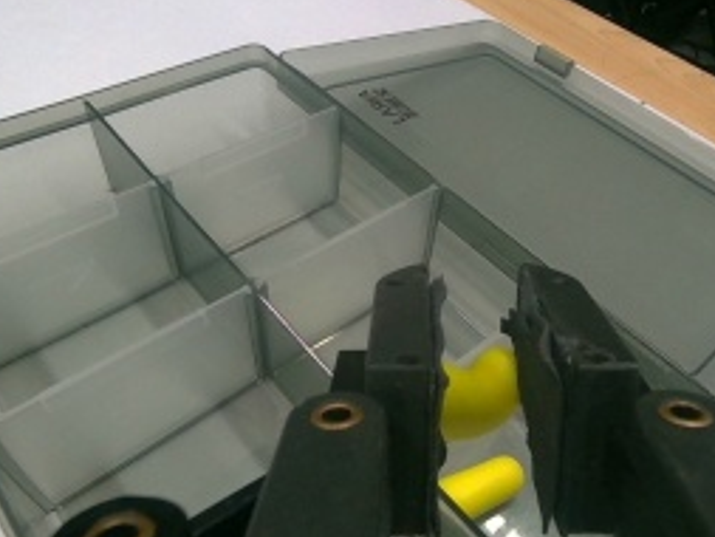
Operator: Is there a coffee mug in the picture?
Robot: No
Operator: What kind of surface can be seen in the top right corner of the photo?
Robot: A light wooden surface
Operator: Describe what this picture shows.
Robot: A black two-fingered gripper is over an open, clear plastic box with dividers, with a yellow object between its fingers and another yellow piece below.
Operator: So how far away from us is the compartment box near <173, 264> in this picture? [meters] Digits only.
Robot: 0.201
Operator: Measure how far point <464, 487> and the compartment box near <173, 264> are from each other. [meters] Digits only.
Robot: 0.113
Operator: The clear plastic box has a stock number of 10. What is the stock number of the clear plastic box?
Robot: 10
